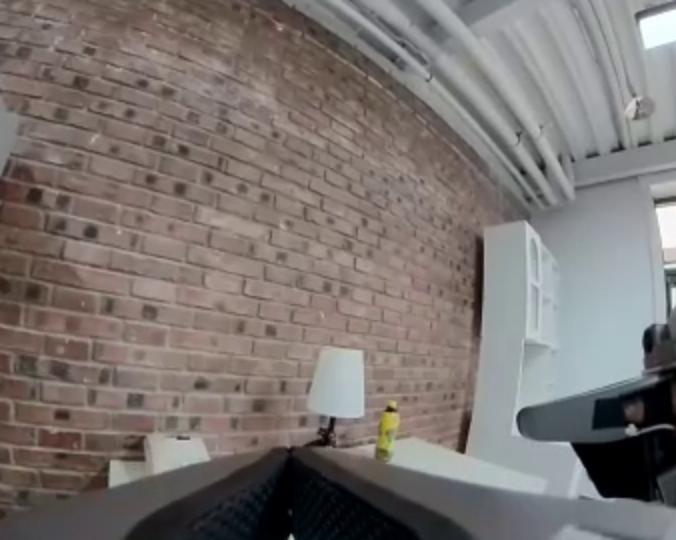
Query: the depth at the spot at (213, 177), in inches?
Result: about 33 inches
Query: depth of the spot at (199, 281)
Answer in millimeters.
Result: about 775 millimeters
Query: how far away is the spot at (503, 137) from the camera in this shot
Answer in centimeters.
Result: about 194 centimeters
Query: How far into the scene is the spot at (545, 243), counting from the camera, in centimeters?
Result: about 280 centimeters
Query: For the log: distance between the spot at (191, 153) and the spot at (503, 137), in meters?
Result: about 2.03 meters
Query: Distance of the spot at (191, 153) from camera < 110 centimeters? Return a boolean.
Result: true
